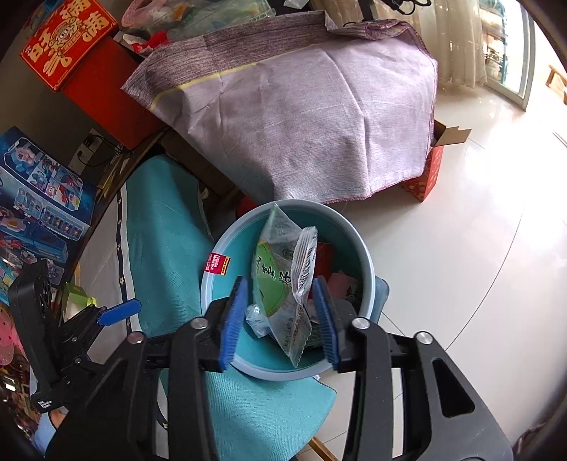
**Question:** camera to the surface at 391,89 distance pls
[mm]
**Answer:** Approximately 274 millimeters.

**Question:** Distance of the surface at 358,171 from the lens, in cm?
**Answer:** Approximately 29.6 centimeters.

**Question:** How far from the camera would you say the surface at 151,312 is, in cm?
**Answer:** Approximately 25.2 centimeters.

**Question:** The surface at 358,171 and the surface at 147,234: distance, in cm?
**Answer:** Approximately 36.0 centimeters.

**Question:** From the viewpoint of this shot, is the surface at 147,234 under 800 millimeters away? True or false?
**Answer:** True.

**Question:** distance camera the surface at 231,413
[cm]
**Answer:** Approximately 16.5 centimeters.

